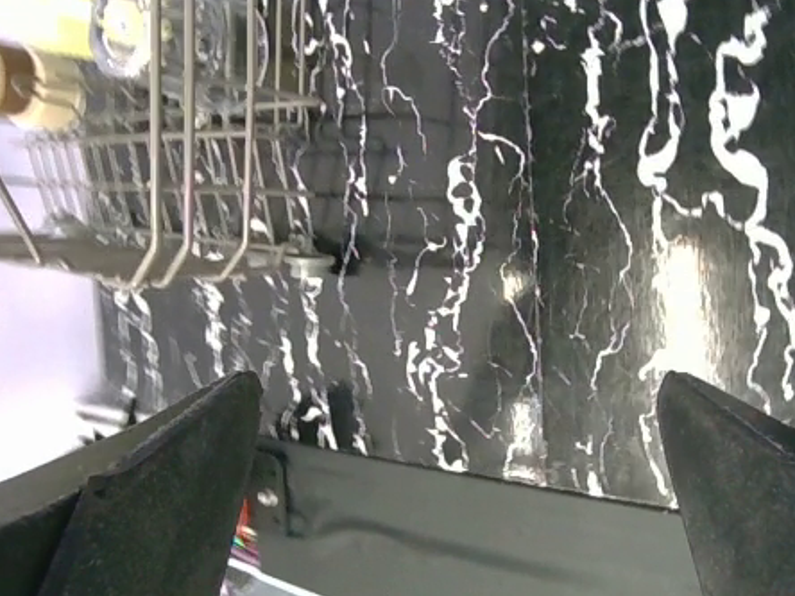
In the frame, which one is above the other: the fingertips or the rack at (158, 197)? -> the rack at (158, 197)
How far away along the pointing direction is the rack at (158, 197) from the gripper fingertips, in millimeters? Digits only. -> 205
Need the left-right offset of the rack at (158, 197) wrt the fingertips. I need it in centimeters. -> left: 16.4
